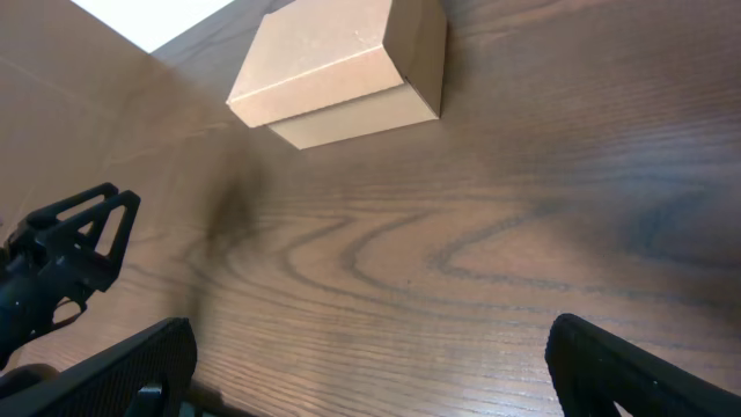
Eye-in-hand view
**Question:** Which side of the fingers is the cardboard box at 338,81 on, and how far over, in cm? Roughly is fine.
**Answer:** 3cm left

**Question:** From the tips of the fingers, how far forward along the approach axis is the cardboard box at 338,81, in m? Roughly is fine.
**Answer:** Around 0.27m

